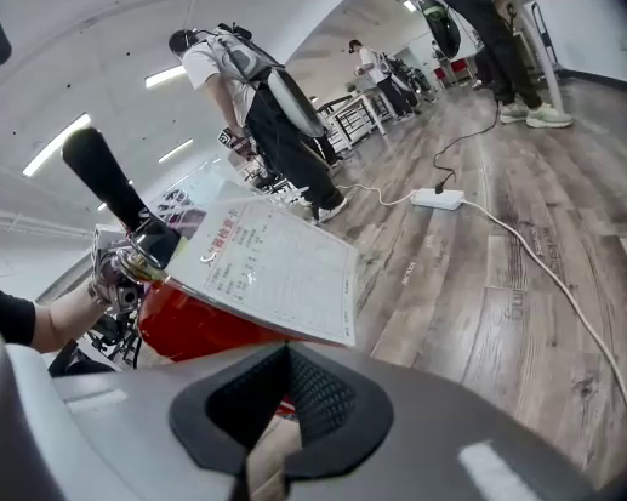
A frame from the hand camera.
Camera-to-spot at pixel column 400, row 234 range? (in cm) A rough figure will do.
Answer: 65 centimeters
the depth at the spot at pixel column 285, row 352? (in cm) A rough figure will do.
Answer: 9 centimeters
How far does the camera sit from the spot at pixel column 358, row 208? (in cm) A rough figure will do.
Answer: 105 centimeters
Which is farther from the spot the photo was taken from, the spot at pixel column 257, row 174 or the spot at pixel column 402, row 151?
Answer: the spot at pixel column 257, row 174
